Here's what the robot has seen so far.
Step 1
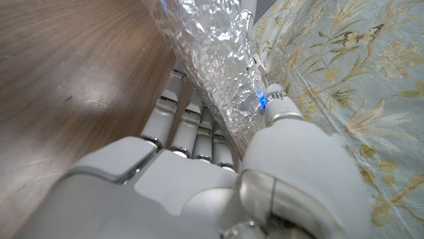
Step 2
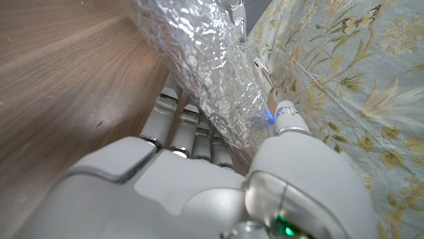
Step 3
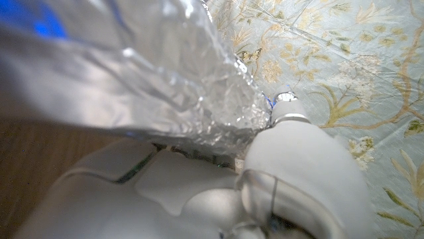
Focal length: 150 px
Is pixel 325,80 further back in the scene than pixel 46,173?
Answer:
yes
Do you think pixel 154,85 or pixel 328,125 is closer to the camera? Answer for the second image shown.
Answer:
pixel 154,85
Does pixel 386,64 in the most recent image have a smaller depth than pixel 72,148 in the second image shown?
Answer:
no
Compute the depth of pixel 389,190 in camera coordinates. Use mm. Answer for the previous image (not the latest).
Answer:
309
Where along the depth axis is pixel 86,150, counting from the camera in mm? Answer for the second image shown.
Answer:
145
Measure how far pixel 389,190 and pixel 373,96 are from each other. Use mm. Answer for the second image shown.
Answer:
200
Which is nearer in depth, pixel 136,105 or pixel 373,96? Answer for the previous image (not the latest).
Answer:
pixel 136,105
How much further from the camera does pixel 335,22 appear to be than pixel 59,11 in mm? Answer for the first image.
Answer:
321
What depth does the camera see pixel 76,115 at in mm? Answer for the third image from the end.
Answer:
145
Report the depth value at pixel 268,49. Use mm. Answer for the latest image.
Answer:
585
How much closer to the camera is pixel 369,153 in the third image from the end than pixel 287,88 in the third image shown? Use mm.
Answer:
163
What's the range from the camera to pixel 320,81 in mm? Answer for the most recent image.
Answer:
462
